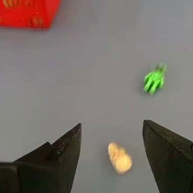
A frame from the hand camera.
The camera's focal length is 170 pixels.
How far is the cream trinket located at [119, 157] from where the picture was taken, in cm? It's 13.6 cm away.
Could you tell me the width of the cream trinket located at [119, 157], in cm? 1.5 cm wide.
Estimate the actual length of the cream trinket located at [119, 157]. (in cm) It's about 2.5 cm long.
